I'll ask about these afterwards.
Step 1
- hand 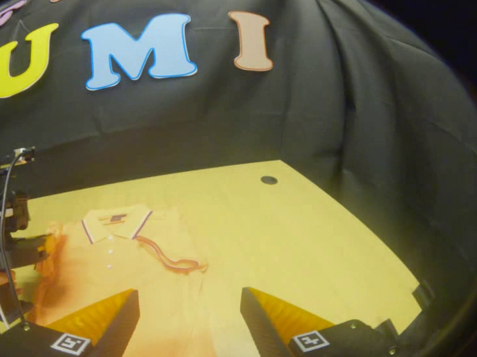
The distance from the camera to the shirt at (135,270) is 28.8 centimetres.
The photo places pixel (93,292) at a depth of 22.6 centimetres.
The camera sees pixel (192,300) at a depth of 25.7 centimetres.
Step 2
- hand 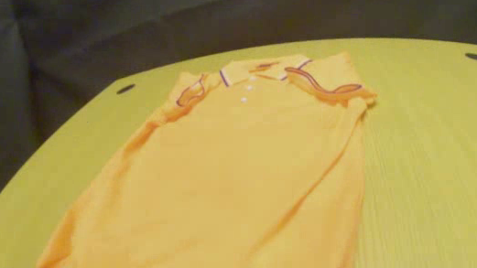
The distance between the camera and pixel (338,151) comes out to 27.0 centimetres.
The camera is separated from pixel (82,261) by 22.4 centimetres.
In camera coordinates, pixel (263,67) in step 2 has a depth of 53.0 centimetres.
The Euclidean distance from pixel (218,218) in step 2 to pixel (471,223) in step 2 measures 20.8 centimetres.
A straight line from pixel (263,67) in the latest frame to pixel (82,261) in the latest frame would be 44.7 centimetres long.
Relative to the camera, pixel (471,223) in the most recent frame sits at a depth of 15.8 centimetres.
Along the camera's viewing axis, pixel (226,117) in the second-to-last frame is 64.8 centimetres out.
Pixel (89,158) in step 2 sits 41.6 centimetres from the camera.
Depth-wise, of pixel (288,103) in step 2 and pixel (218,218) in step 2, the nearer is pixel (218,218) in step 2.
